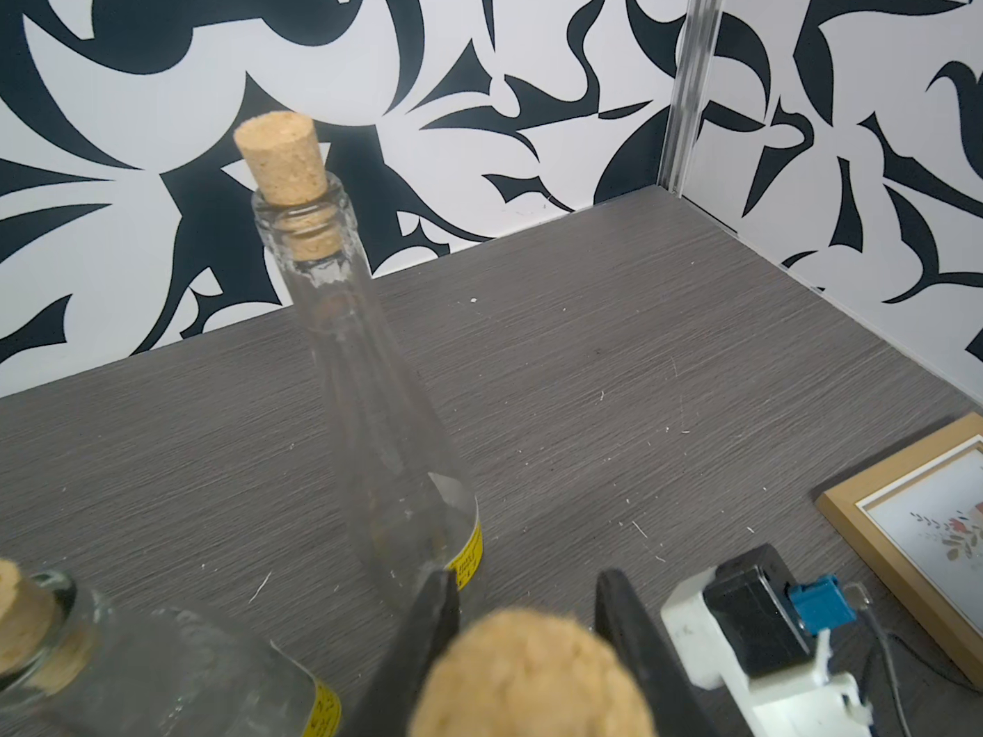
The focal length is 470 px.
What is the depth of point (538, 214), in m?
0.75
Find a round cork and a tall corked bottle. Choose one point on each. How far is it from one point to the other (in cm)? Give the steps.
Round cork: at (531, 695), depth ≈ 6.0 cm
Tall corked bottle: at (405, 493), depth ≈ 23.0 cm
Offset across the image ≈ 6.4 cm
Depth offset = 23.0 - 6.0 = 17.0 cm
Straight-line distance = sqrt(offset across the image^2 + depth offset^2) = sqrt(6.4^2 + 17.0^2) = 18.2 cm
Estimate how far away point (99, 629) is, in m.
0.14
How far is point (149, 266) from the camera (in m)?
0.53
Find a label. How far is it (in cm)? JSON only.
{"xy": [318, 724], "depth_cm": 22.2}
